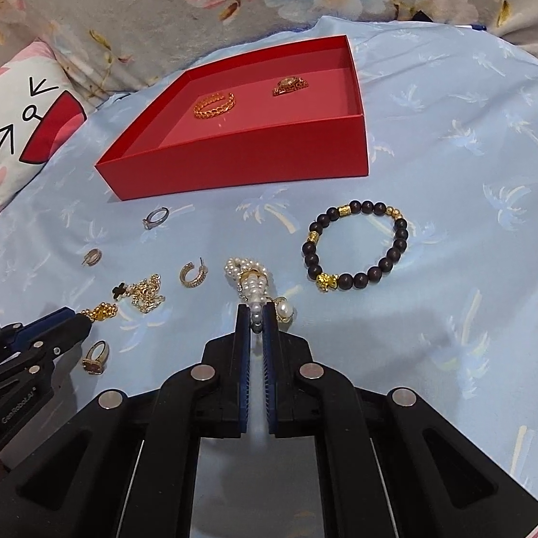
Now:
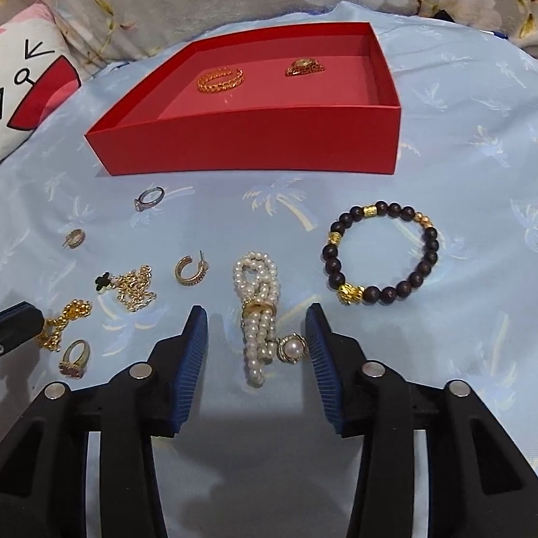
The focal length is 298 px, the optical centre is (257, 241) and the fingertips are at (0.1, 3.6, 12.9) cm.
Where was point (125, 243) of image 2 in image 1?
[136, 257]
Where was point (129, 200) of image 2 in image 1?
[138, 220]
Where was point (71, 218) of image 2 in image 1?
[87, 240]
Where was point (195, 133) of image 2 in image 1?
[191, 157]
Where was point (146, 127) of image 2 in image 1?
[150, 155]
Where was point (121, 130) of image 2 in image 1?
[128, 159]
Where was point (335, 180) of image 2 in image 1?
[316, 186]
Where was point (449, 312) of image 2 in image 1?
[420, 292]
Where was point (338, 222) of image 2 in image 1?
[316, 223]
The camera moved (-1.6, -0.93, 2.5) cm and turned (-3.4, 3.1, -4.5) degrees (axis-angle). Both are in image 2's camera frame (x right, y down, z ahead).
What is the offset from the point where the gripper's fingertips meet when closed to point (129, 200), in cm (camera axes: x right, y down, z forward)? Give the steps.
In image 1: (138, 220)
Lens distortion: small
With the camera's turn undone = (138, 220) rotated by (3.4, -3.1, 4.5) degrees = (121, 191)
Shift in y = 191 - 200 = -9 px, too small to triangulate
Estimated depth ~ 21.7 cm
Right of the camera ~ -10.0 cm
Down from the camera ~ -3.2 cm
Offset = (right, down, depth) - fingertips = (-10.0, -3.2, 21.7) - (0.1, 3.6, 12.9) = (-10.1, -6.8, 8.8) cm
Would the fingertips close on that exact spot? no
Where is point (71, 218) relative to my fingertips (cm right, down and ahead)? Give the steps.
In image 1: (87, 240)
Lens distortion: too large to triangulate
Estimated depth ~ 22.3 cm
Right of the camera ~ -16.2 cm
Down from the camera ~ -2.0 cm
Offset = (right, down, depth) - fingertips = (-16.2, -2.0, 22.3) - (0.1, 3.6, 12.9) = (-16.3, -5.6, 9.4) cm
Would the fingertips close on that exact spot? no
